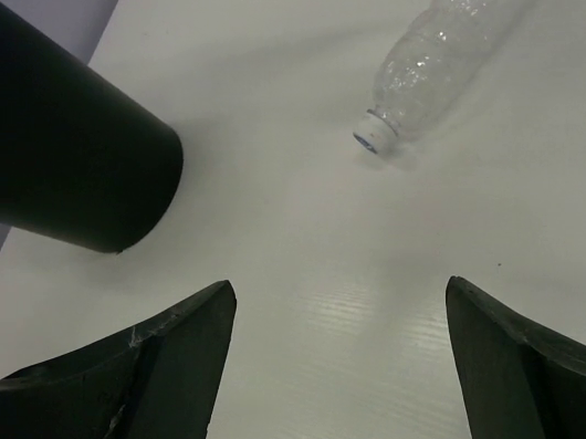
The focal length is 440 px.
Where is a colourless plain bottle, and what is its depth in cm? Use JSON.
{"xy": [481, 2], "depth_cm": 33.5}
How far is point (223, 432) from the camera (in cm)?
35.5
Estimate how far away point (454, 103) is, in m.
0.370
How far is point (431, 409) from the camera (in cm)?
29.2
